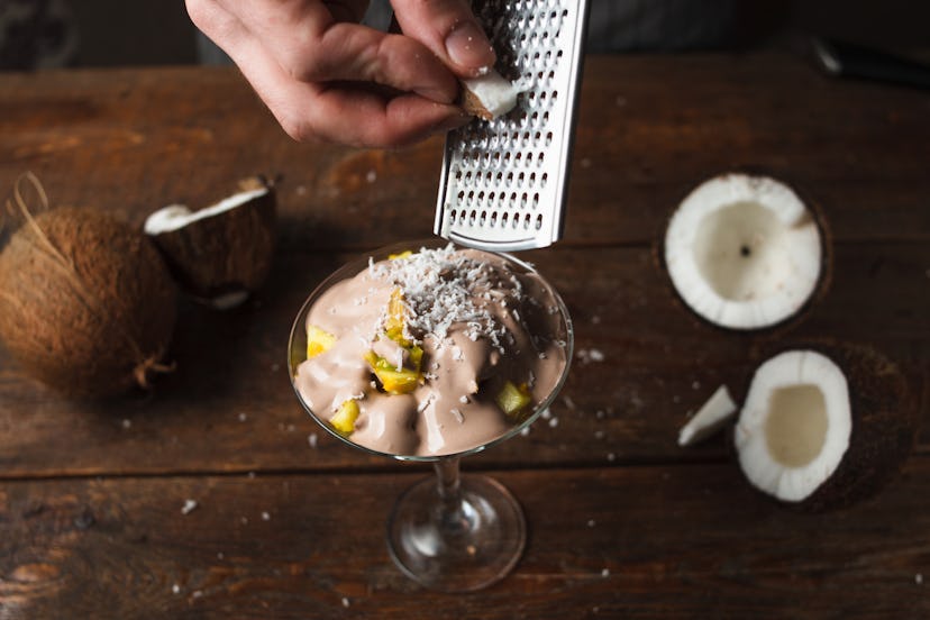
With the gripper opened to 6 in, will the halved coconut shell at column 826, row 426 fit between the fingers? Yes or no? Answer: Yes.
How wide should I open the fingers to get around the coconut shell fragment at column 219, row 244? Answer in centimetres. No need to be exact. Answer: 6 cm.
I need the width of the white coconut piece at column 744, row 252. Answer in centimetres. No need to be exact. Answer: 9 cm.
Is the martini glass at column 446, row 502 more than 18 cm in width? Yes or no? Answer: No.
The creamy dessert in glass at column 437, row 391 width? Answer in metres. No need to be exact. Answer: 0.12 m.
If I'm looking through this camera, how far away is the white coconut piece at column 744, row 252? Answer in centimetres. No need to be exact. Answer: 76 cm.
